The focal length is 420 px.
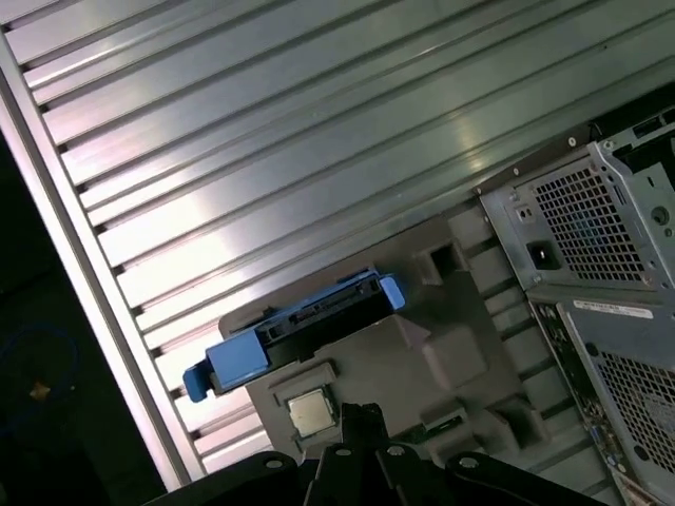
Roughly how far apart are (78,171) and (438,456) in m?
0.40

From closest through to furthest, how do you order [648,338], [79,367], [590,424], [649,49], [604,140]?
[604,140] → [648,338] → [590,424] → [649,49] → [79,367]

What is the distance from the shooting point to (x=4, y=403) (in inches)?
45.97

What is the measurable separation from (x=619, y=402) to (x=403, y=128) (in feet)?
0.90

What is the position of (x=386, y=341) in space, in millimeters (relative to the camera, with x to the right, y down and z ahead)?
(42, 72, 361)

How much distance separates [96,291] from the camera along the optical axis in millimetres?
363

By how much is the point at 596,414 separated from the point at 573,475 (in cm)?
7.7

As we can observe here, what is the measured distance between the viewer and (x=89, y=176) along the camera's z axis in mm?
368

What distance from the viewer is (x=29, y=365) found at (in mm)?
1173

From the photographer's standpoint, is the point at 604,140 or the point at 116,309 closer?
the point at 604,140

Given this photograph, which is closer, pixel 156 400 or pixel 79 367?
pixel 156 400

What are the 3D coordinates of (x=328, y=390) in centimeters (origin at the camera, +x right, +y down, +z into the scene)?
(-0.8, 11.4, 35.8)

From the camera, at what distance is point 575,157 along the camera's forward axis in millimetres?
247

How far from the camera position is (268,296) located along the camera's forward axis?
1.198ft

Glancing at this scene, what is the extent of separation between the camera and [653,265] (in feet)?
0.68

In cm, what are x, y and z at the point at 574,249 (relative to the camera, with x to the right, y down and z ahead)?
(16.8, -0.6, 29.5)

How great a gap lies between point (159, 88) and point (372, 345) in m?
0.30

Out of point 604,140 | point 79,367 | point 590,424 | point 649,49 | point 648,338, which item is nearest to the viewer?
point 604,140

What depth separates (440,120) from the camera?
379 mm

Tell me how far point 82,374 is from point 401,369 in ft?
3.80

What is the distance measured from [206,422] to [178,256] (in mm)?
147

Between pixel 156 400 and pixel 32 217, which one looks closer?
pixel 156 400

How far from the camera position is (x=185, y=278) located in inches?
14.45
